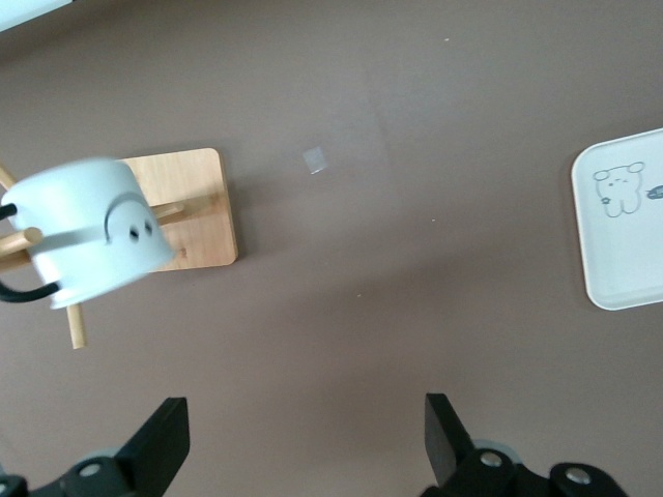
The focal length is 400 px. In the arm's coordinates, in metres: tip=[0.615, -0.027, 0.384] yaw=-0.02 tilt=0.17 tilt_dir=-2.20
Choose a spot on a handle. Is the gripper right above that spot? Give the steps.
Handle: pixel (7, 295)
Spot straight below the gripper: (356, 233)
Error right in the image ≈ -0.215 m
Error up in the image ≈ 0.014 m (as if seen from straight overhead; perspective puts the point's pixel below the landing spot)
Image right, in the arm's axes = (cos(yaw), sin(yaw)) = (cos(-0.02), sin(-0.02)) = (1.000, -0.020)
Image up, in the arm's axes = (-sin(yaw), cos(yaw)) = (0.020, 1.000)
Move = error right × image right + error up × image up = -0.215 × (1.000, -0.020) + 0.014 × (0.020, 1.000) = (-0.215, 0.018) m
Goal = tip + move = (0.615, -0.027) + (-0.215, 0.018) = (0.400, -0.009) m
Length of the move = √((-0.215)² + 0.018²) = 0.216 m
Lined up (within 0.02 m)? 0.216 ≥ 0.02, so no
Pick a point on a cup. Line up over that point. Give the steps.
Cup: pixel (105, 240)
Spot straight below the gripper: (356, 233)
Error right in the image ≈ -0.162 m
Error up in the image ≈ 0.045 m
Image right, in the arm's axes = (cos(yaw), sin(yaw)) = (cos(-0.02), sin(-0.02)) = (1.000, -0.020)
Image up, in the arm's axes = (-sin(yaw), cos(yaw)) = (0.020, 1.000)
Move = error right × image right + error up × image up = -0.162 × (1.000, -0.020) + 0.045 × (0.020, 1.000) = (-0.161, 0.048) m
Goal = tip + move = (0.615, -0.027) + (-0.161, 0.048) = (0.454, 0.021) m
Length of the move = √((-0.161)² + 0.048²) = 0.168 m
Lined up to begin with (within 0.02 m)? 0.168 ≥ 0.02, so no
